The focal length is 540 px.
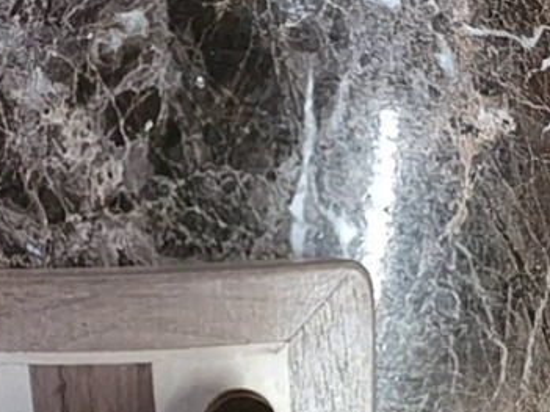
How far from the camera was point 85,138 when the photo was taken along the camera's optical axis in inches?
5.73

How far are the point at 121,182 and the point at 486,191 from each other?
11.4 cm

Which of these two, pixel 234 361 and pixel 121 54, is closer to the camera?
pixel 234 361

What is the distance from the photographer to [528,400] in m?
0.167

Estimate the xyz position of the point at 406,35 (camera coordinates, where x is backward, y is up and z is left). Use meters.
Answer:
(-0.165, 0.055, -0.043)

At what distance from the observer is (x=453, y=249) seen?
0.164 metres

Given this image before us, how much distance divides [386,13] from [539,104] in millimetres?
64

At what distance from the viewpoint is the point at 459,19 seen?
16.9 centimetres

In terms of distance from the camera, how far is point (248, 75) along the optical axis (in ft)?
0.509

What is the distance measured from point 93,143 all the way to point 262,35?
0.195ft

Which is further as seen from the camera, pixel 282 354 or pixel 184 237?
pixel 184 237

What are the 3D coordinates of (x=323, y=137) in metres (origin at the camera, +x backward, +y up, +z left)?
(-0.158, 0.020, -0.014)

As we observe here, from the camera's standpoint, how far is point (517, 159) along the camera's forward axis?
0.558 feet

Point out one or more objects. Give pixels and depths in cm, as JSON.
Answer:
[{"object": "worktop", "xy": [143, 63], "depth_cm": 15.0}]

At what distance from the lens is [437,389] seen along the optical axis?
161 millimetres

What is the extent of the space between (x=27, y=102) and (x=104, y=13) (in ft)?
0.116

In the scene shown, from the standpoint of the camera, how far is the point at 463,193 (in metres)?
0.165

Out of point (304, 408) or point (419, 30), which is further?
point (419, 30)
